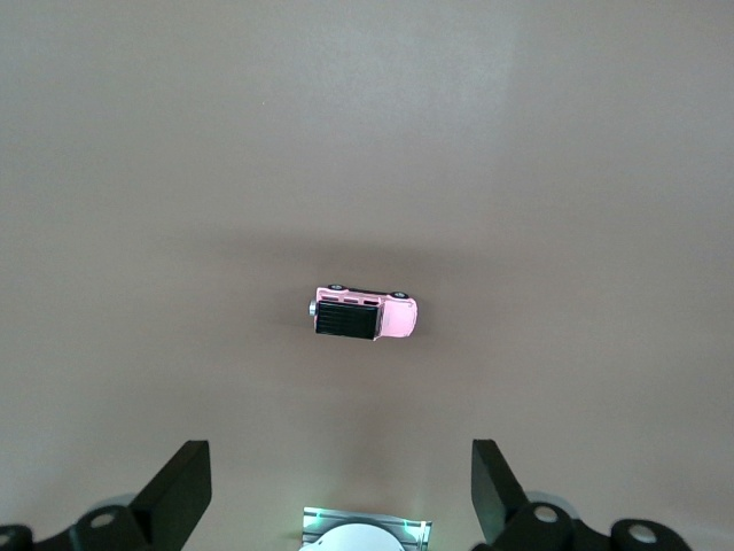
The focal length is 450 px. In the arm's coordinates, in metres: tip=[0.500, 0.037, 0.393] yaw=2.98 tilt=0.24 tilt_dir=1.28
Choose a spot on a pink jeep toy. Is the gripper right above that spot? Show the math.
Pink jeep toy: at (345, 312)
Going straight down, the gripper lands at: (371, 227)
Offset right in the image ≈ -0.030 m
Offset up in the image ≈ -0.090 m
Image right, in the arm's axes = (cos(yaw), sin(yaw)) = (cos(2.98), sin(2.98)) = (-0.987, 0.161)
Image up, in the arm's axes = (-sin(yaw), cos(yaw)) = (-0.161, -0.987)
Move = offset right · image right + offset up · image up = -0.030 · (-0.987, 0.161) + (-0.090) · (-0.161, -0.987) = (0.044, 0.084) m
New position = tip + move = (0.500, 0.037) + (0.044, 0.084) = (0.544, 0.121) m
Distance to move = √(0.044² + 0.084²) = 0.095 m
Lined up (within 0.02 m)? 0.095 ≥ 0.02, so no
